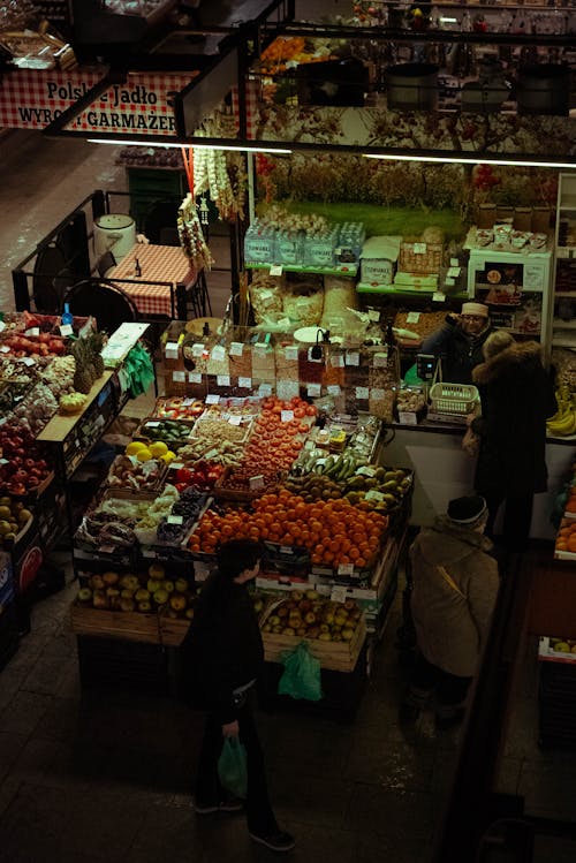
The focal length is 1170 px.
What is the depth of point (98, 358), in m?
8.926
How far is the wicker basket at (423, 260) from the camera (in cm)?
991.4
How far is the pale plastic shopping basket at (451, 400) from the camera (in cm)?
839.1
